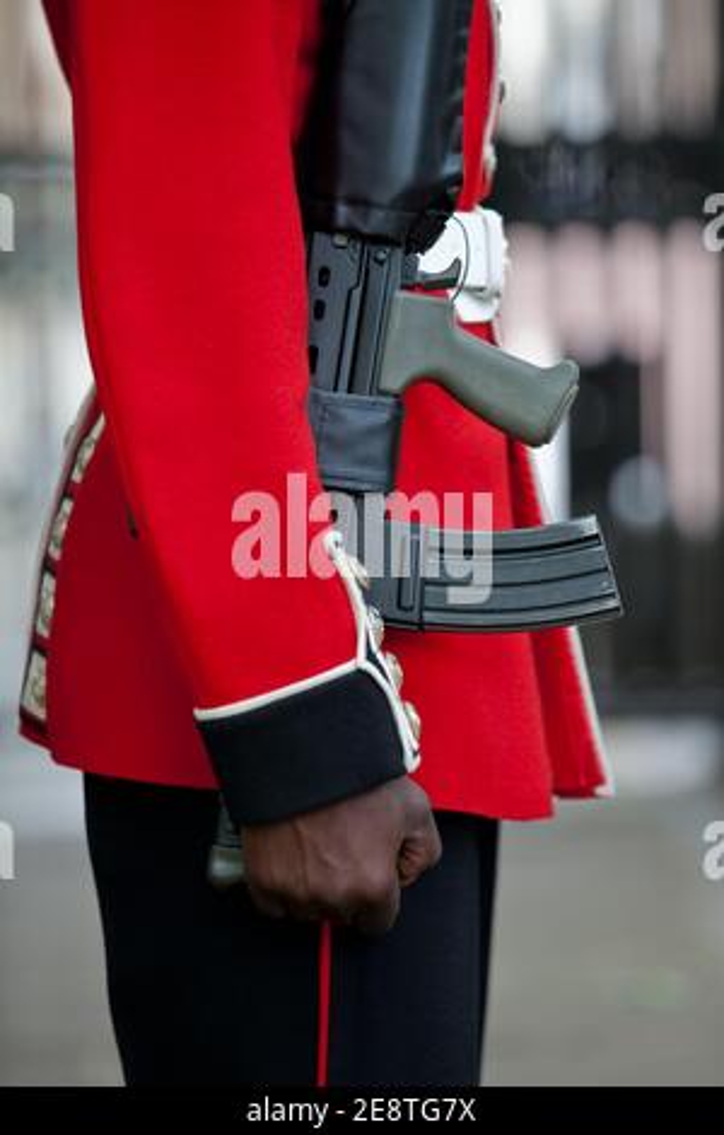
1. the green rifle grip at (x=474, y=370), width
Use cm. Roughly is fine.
4 cm
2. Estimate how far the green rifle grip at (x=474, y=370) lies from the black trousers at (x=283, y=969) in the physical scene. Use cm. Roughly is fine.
39 cm
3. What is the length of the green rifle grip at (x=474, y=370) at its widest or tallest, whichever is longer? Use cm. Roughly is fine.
12 cm
